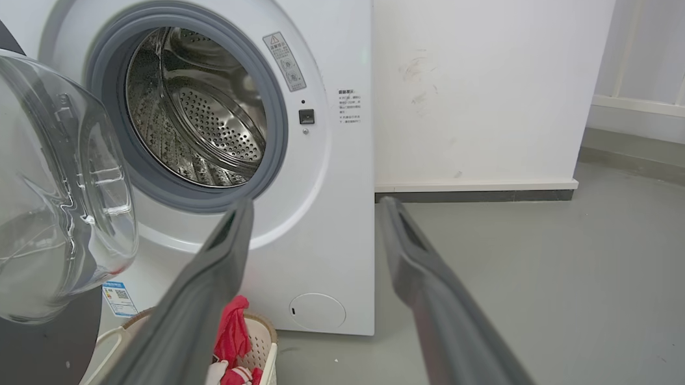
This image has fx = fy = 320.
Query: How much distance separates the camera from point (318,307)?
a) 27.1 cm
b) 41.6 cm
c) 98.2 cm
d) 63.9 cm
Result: d
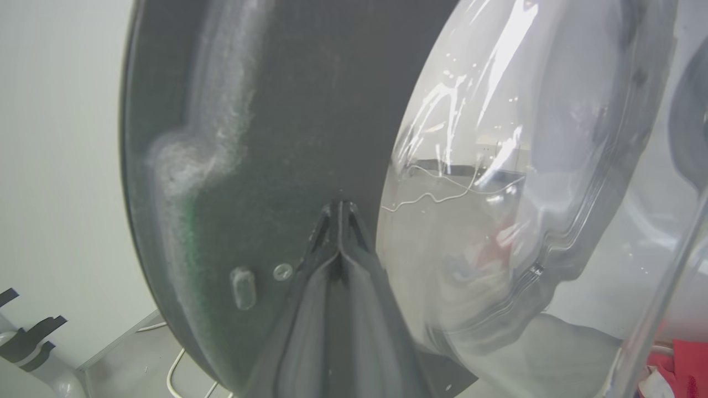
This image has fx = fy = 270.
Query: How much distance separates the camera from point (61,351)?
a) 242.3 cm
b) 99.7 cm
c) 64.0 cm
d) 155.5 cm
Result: c
